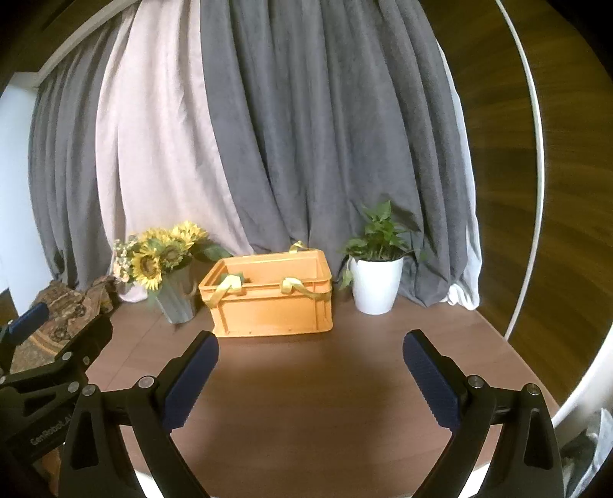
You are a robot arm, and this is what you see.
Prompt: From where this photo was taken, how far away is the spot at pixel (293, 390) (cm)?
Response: 38.7 cm

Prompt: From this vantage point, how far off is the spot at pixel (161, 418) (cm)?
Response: 5.2 cm

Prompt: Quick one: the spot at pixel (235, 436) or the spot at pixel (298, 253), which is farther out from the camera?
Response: The spot at pixel (298, 253)

